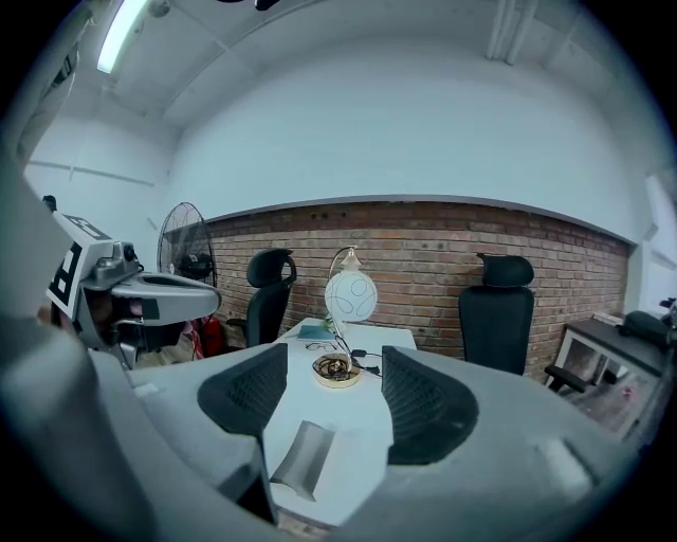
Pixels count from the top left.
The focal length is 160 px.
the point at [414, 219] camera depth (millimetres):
785
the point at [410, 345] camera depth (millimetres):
623
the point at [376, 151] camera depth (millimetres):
692
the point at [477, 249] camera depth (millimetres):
684
